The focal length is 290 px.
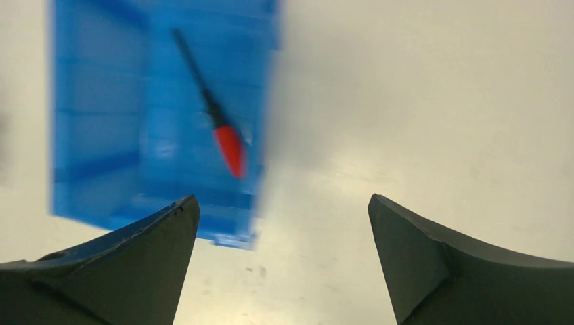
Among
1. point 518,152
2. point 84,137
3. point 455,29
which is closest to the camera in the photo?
point 84,137

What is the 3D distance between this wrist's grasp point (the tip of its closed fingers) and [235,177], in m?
0.170

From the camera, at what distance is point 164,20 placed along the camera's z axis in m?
0.283

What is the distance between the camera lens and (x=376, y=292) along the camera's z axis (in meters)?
0.340

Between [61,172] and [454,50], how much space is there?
363mm

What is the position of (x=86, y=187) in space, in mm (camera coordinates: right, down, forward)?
(-160, 18, 231)

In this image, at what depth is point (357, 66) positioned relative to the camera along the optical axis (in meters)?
0.297

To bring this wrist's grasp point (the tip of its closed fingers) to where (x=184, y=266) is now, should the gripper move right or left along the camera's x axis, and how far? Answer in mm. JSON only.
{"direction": "left", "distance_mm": 44}

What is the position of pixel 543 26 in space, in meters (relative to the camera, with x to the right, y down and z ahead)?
(0.256, -0.139, 0.290)

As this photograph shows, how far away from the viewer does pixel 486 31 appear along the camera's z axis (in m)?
0.291

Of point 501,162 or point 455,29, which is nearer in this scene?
point 455,29

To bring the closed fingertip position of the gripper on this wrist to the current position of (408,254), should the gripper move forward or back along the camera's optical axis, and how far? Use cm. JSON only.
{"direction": "back", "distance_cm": 4.6}

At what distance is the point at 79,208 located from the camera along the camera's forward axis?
22.7cm

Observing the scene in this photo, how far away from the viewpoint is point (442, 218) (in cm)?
32.4

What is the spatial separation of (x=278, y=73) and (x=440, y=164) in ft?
0.648

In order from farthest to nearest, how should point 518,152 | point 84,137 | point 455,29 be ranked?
point 518,152 → point 455,29 → point 84,137

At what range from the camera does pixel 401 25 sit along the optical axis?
0.952 ft

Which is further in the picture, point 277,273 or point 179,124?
point 277,273

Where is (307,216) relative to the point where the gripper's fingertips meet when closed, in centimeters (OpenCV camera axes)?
(2.4, 3.9, 17.4)

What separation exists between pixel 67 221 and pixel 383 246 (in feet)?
1.149

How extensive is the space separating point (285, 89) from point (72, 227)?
0.282 m

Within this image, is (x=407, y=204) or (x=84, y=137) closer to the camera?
(x=84, y=137)

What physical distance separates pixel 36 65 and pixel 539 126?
1.736 ft

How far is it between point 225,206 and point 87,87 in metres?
0.165

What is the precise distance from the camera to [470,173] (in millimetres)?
316

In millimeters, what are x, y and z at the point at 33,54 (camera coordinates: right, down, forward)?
(-259, -113, 296)

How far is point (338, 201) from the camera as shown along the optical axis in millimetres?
321
